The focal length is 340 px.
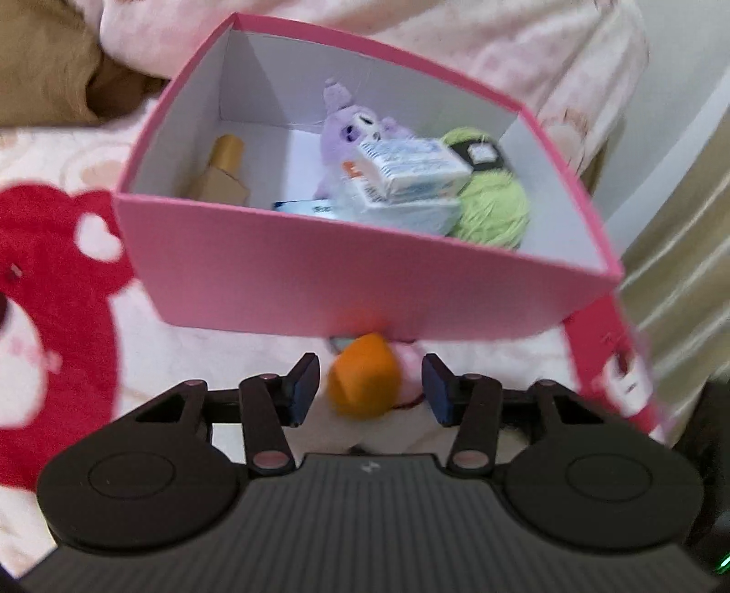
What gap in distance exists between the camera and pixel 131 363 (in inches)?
5.74

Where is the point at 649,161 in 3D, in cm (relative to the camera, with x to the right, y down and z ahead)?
(71.5, -31.5, 60.9)

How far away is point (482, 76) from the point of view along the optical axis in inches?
11.06

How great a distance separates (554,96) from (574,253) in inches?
8.16

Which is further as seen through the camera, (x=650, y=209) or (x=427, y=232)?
(x=650, y=209)

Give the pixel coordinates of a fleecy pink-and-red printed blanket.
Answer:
[54, 282]

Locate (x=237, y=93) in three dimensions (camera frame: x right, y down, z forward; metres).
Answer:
(-0.112, -0.162, 0.241)

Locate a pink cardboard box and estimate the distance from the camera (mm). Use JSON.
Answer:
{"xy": [282, 273], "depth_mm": 135}

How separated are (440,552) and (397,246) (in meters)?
0.103

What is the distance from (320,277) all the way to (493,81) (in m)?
0.287

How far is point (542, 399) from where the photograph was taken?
0.271 feet

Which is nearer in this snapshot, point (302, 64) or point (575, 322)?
point (302, 64)

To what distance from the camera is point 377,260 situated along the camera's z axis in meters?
0.133

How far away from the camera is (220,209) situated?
3.83 inches

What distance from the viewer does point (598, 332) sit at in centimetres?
31.4

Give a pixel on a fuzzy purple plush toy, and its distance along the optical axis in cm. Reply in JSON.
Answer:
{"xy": [346, 132], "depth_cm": 25.2}

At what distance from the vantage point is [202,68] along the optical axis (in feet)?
0.498

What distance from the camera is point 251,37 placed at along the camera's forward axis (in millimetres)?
199

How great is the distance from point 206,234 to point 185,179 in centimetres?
9.9

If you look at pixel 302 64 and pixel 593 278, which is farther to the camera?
pixel 302 64
